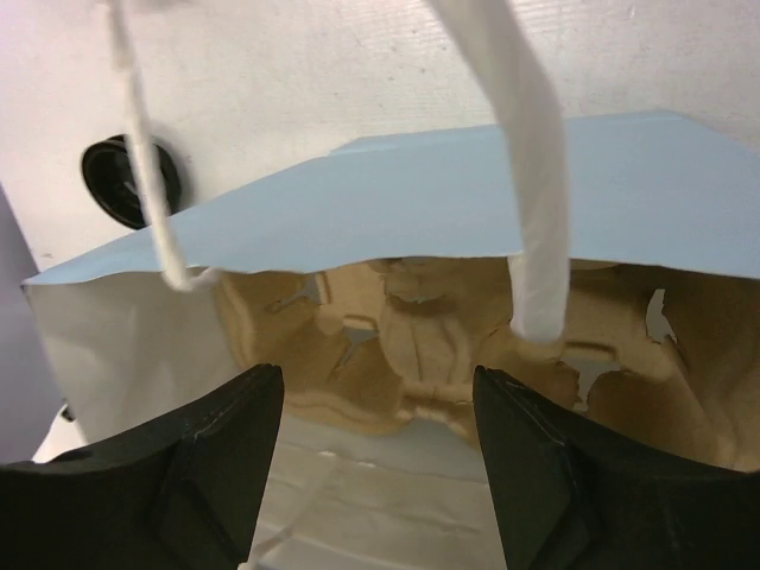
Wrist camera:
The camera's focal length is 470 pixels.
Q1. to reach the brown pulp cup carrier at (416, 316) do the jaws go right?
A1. Yes

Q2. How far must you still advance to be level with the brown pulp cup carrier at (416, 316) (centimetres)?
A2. Around 1.9cm

